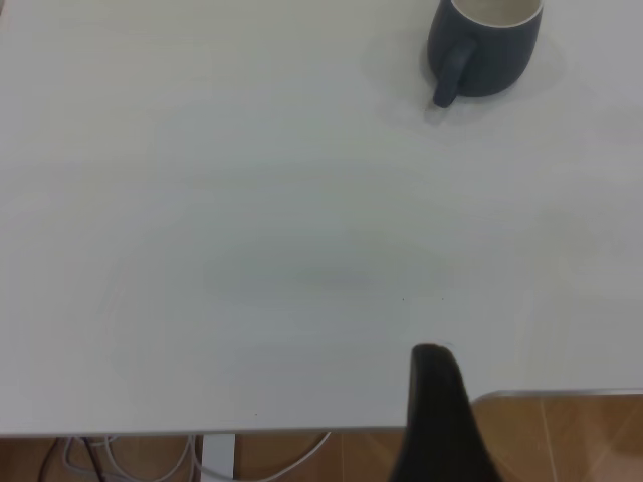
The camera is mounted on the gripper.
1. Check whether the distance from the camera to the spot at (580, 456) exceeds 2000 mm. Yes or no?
No
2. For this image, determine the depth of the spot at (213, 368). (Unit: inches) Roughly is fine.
19 in
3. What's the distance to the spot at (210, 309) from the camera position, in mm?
491 mm
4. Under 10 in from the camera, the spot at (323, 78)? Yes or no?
No
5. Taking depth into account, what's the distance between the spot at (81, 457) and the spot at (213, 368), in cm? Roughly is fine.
121 cm
